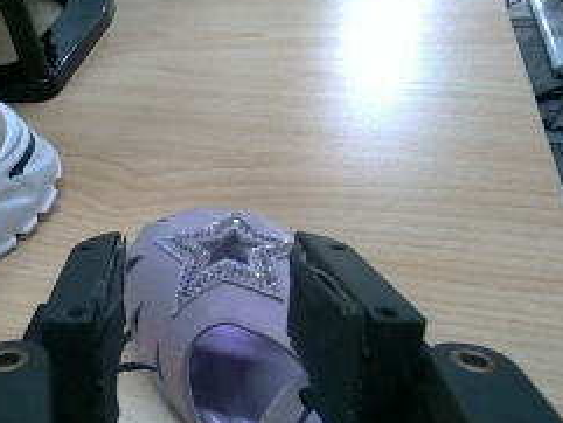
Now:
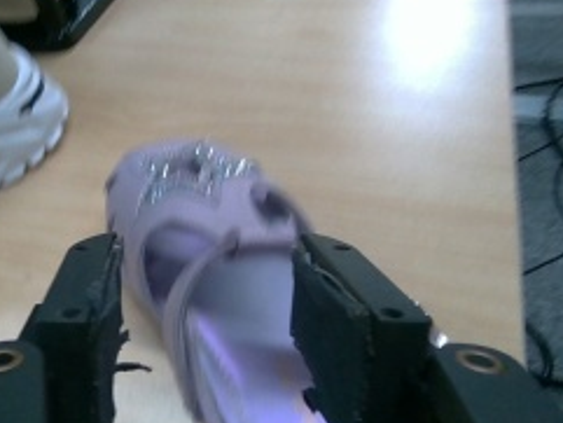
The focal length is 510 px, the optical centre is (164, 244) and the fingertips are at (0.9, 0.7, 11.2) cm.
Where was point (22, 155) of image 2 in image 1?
[12, 224]
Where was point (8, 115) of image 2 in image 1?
out of view
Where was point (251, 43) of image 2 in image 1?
[254, 86]
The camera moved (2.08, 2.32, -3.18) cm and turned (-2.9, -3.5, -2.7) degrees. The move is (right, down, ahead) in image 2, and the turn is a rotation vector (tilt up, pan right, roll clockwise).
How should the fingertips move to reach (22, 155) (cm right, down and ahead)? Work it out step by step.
Same point in image 1: (12, 224)
Lens distortion: small
With the camera's turn undone = (12, 224) rotated by (2.9, 3.5, 2.7) degrees = (47, 192)
Parallax in y = 192 − 155 = 37 px
Pixels from centre = 192 − 244 = -52 px
Depth = (focal length × move down − pixels from centre × move ahead) ÷ parallax = (510 × 2.32 − (-52) × (-3.18)) ÷ 37 = (1183.2 − 165.36) ÷ 37 = 1017.84 ÷ 37 = 27.5 cm
Right of the camera = (x − centre x) × depth ÷ focal length = (22 − 164) × 27.5 ÷ 510 = -7.7 cm
Down from the camera = (y − centre y) × depth ÷ focal length = (155 − 244) × 27.5 ÷ 510 = -4.8 cm
From the fingertips = (right, down, depth) − fingertips = (-7.7, -4.8, 27.5) − (0.9, 0.7, 11.2) = (-8.6, -5.5, 16.3) cm
Between the fingers? no
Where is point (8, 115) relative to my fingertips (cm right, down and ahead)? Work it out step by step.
Same point in image 1: out of view, so can't triangulate
Depth ≈ 25.8 cm
Right of the camera = (x − centre x) × depth ÷ focal length = (8 − 164) × 25.8 ÷ 510 = -7.9 cm
Down from the camera = (y − centre y) × depth ÷ focal length = (115 − 244) × 25.8 ÷ 510 = -6.5 cm
From the fingertips = (right, down, depth) − fingertips = (-7.9, -6.5, 25.8) − (0.9, 0.7, 11.2) = (-8.8, -7.2, 14.6) cm
Between the fingers? no
